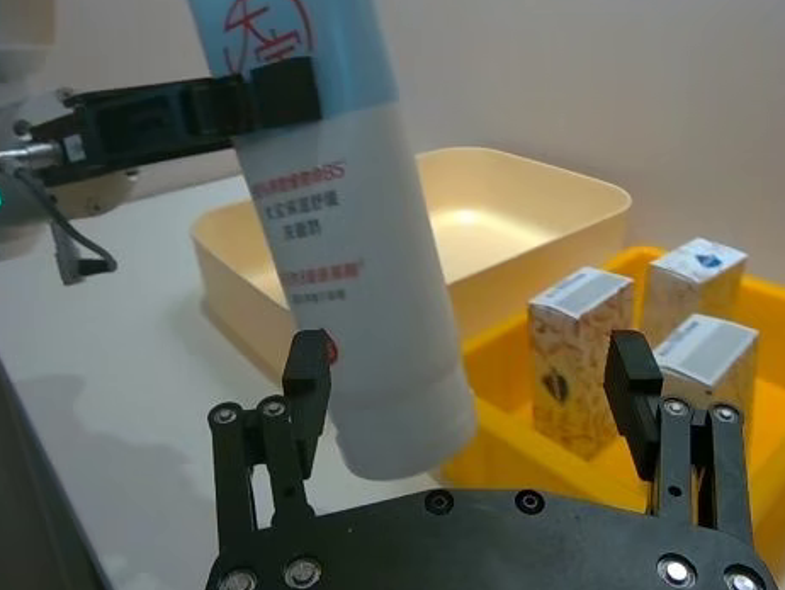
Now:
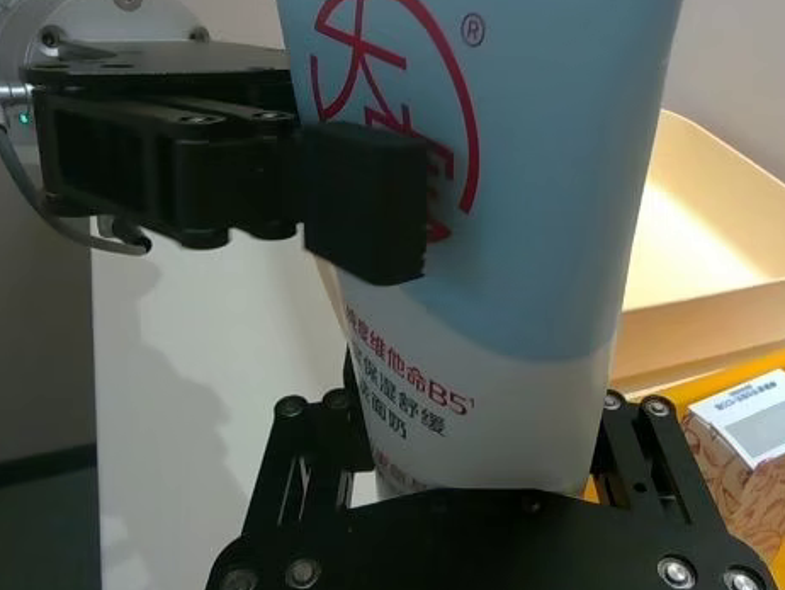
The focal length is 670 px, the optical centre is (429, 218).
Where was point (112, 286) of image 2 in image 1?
[42, 404]
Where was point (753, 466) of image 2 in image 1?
[578, 318]
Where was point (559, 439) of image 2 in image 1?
[408, 198]
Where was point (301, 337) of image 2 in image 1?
[228, 387]
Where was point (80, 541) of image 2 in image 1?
out of view
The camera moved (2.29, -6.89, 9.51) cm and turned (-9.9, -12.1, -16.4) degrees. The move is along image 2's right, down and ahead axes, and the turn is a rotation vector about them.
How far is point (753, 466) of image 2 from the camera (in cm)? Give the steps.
Match in image 1: (578, 318)
Lens distortion: small
Without the rotation = (578, 318) rotated by (9.9, 12.1, 16.4) degrees = (710, 266)
Disparity in y = 266 − 466 = -200 px
Pixels from centre = 266 − 218 = 48 px
Depth = (focal length × move down − pixels from centre × move ahead) / disparity = (670 × (-6.89) − 48 × 9.51) / (-200) = (-4616.3 − 456.48) / (-200) = -5072.78 / (-200) = 25.4 cm
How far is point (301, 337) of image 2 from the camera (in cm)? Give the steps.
Match in image 1: (228, 387)
Lens distortion: small
Without the rotation = (228, 387) rotated by (9.9, 12.1, 16.4) degrees = (356, 225)
Disparity in y = 225 − 337 = -112 px
Pixels from centre = 225 − 218 = 7 px
Depth = (focal length × move down − pixels from centre × move ahead) / disparity = (670 × (-6.89) − 7 × 9.51) / (-112) = (-4616.3 − 66.57) / (-112) = -4682.87 / (-112) = 41.8 cm
